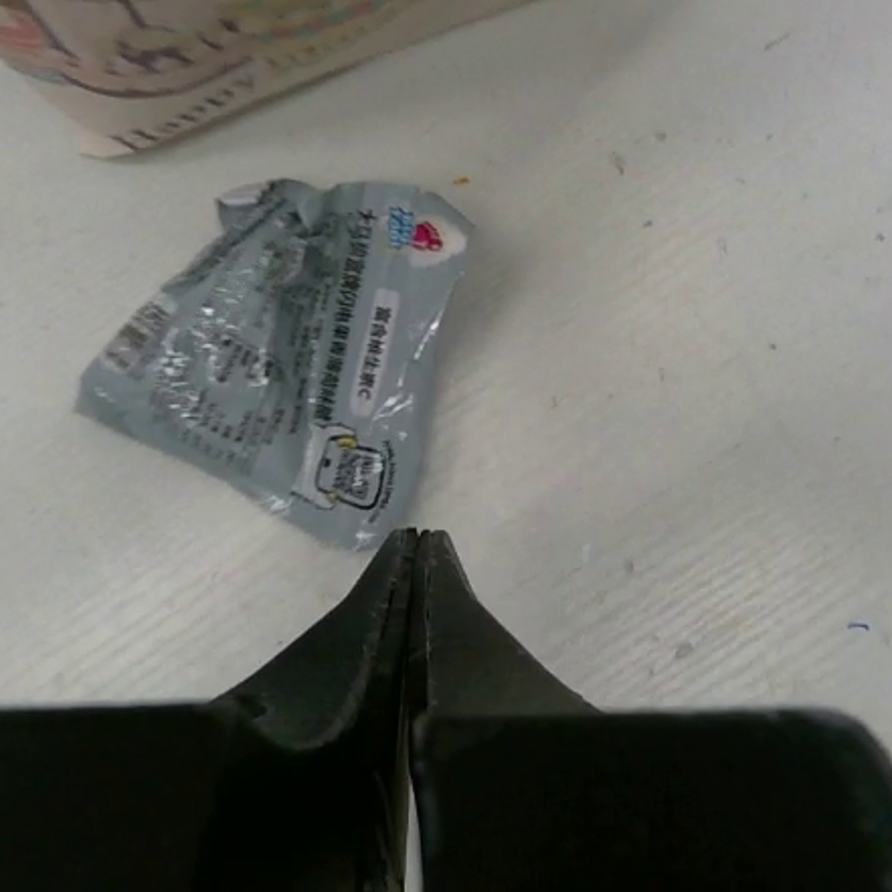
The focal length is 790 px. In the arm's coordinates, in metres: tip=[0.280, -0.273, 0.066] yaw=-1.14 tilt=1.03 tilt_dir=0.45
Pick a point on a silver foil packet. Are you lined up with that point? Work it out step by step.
Silver foil packet: at (280, 367)
Spot straight below the gripper: (436, 549)
Offset right in the image ≈ -0.040 m
Offset up in the image ≈ 0.046 m
Image right, in the arm's axes = (cos(yaw), sin(yaw)) = (cos(-1.14), sin(-1.14)) = (0.418, -0.909)
Image up, in the arm's axes = (-sin(yaw), cos(yaw)) = (0.909, 0.418)
Move = offset right × image right + offset up × image up = -0.040 × (0.418, -0.909) + 0.046 × (0.909, 0.418) = (0.025, 0.056) m
New position = tip + move = (0.280, -0.273) + (0.025, 0.056) = (0.305, -0.217) m
Length of the move = √(0.025² + 0.056²) = 0.061 m
Lined up (within 0.02 m)? 0.061 ≥ 0.02, so no
